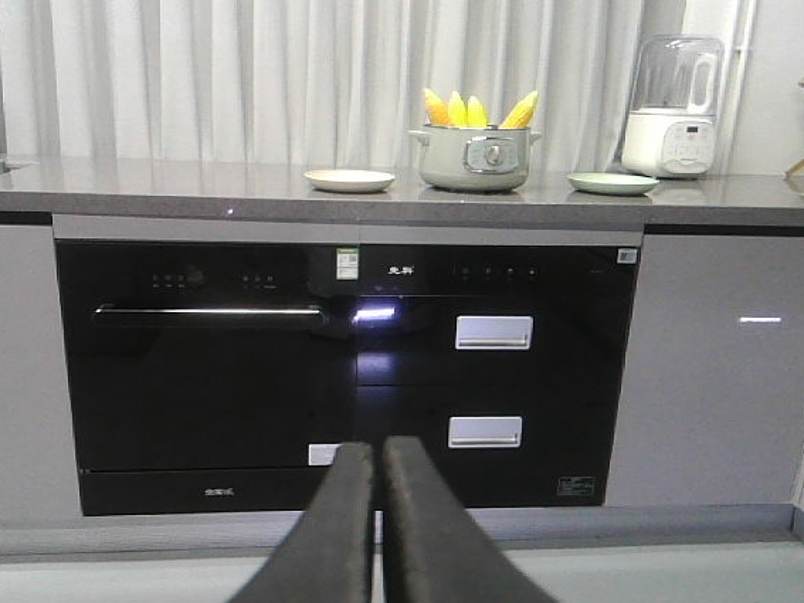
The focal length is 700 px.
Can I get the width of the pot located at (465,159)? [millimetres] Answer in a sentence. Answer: To fit around the pot located at (465,159), the fingers should spread 126 millimetres.
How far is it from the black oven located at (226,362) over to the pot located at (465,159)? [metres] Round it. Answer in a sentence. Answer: The straight-line distance between the black oven located at (226,362) and the pot located at (465,159) is 0.65 metres.
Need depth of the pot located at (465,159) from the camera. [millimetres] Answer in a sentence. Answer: Looking through the camera, the pot located at (465,159) is about 1452 millimetres away.
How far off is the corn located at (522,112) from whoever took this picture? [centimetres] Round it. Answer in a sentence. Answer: Seen from the camera, the corn located at (522,112) lies at a depth of 151 centimetres.
